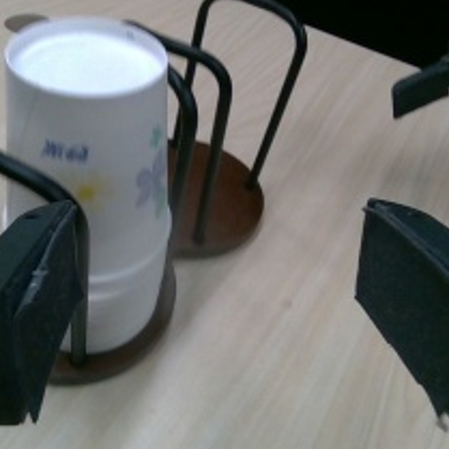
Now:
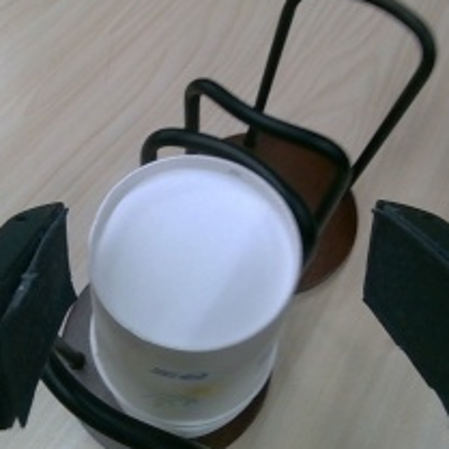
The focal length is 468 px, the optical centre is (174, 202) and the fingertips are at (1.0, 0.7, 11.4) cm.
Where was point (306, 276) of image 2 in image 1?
[201, 237]
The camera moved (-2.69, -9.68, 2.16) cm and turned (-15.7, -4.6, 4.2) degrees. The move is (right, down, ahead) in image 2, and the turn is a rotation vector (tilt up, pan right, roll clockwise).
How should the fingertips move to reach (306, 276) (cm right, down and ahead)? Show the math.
In image 1: (201, 237)
Lens distortion: small
Without the rotation = (201, 237) rotated by (15.7, 4.6, -4.2) degrees = (238, 104)
Parallax in y = 104 - 276 = -172 px
Pixels from centre = 104 - 202 = -98 px
Depth = (focal length · move down - pixels from centre · move ahead) / parallax = (468 · (-9.68) - (-98) · 2.16) / (-172) = (-4530.24 - (-211.68)) / (-172) = -4318.56 / (-172) = 25.1 cm
Right of the camera = (x - centre x) · depth / focal length = (306 - 174) · 25.1 / 468 = 7.1 cm
Down from the camera = (y - centre y) · depth / focal length = (276 - 202) · 25.1 / 468 = 4.0 cm
From the fingertips = (right, down, depth) - fingertips = (7.1, 4.0, 25.1) - (1.0, 0.7, 11.4) = (6.1, 3.3, 13.7) cm
Between the fingers? no
